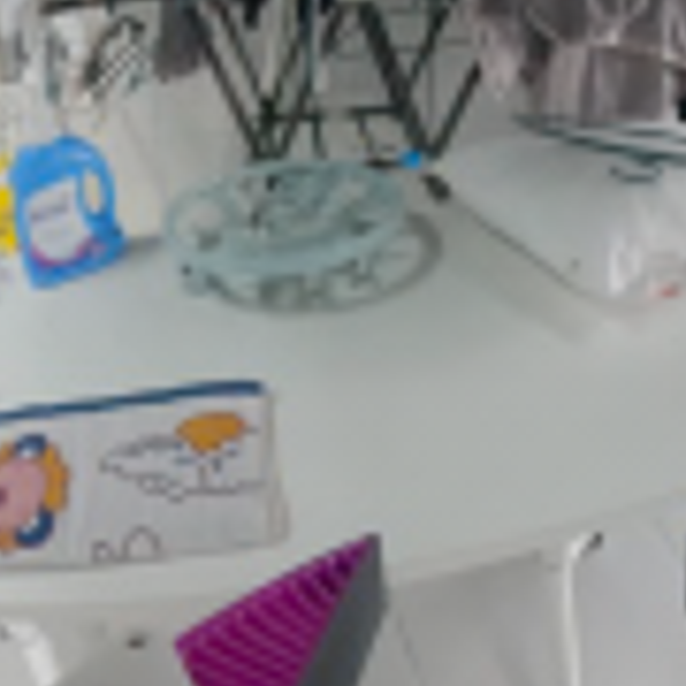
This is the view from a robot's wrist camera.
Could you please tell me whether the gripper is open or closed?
I can't tell for sure, because the photo doesn't clearly show a pair of gripper fingers.

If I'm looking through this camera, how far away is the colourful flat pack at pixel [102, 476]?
0.559m

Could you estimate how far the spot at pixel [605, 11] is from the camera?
1.200m

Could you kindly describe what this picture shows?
A blurry view of a white table holding several items, including a pouch with a cartoon design, a round glassy object and a blue jug-shaped item, with dark metal bars behind and a purple and grey object in the foreground.

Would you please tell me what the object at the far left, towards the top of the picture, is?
It is a blue jug-shaped item with a handle and a pale label, resembling a detergent bottle.

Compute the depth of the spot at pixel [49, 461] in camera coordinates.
0.573m

